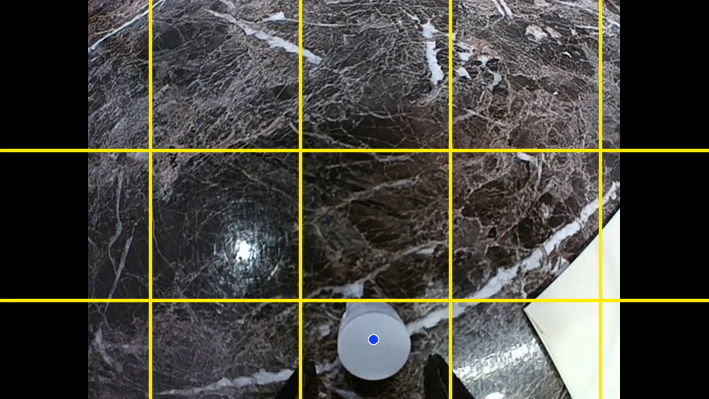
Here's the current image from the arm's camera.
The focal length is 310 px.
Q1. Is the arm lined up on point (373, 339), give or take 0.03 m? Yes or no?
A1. Yes

